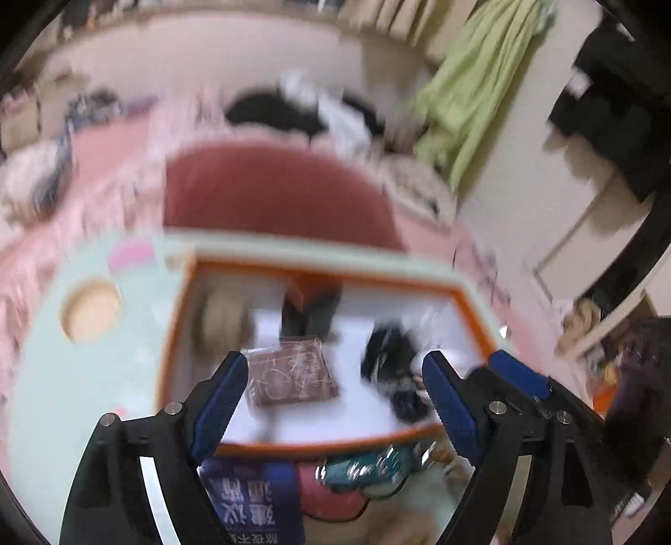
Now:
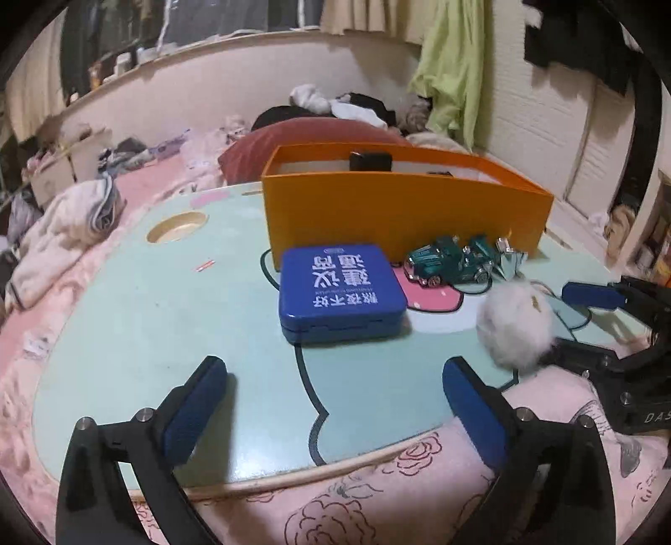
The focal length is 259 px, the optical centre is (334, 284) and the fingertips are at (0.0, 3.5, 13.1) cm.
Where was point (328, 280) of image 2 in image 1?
[236, 515]
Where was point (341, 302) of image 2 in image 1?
[247, 541]
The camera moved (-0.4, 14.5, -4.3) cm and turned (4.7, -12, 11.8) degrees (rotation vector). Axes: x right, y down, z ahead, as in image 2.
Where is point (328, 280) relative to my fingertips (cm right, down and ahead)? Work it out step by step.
Match in image 1: (236, 515)
Lens distortion: too large to triangulate
Estimated depth ≈ 13.1 cm
Right of the camera = (x − centre x) × depth ÷ focal length = (328 − 334) × 13.1 ÷ 259 = -0.3 cm
Down from the camera = (y − centre y) × depth ÷ focal length = (280 − 284) × 13.1 ÷ 259 = -0.2 cm
Offset = (right, down, depth) − fingertips = (-0.3, -0.2, 13.1) − (0.0, 3.5, 13.1) = (-0.3, -3.7, 0.0) cm
Between the fingers? no
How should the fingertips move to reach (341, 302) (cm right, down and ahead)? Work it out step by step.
Match in image 1: (247, 541)
Lens distortion: too large to triangulate
Estimated depth ≈ 11.9 cm
Right of the camera = (x − centre x) × depth ÷ focal length = (341 − 334) × 11.9 ÷ 259 = 0.3 cm
Down from the camera = (y − centre y) × depth ÷ focal length = (302 − 284) × 11.9 ÷ 259 = 0.8 cm
Offset = (right, down, depth) − fingertips = (0.3, 0.8, 11.9) − (0.0, 3.5, 13.1) = (0.3, -2.7, -1.2) cm
Between the fingers? no
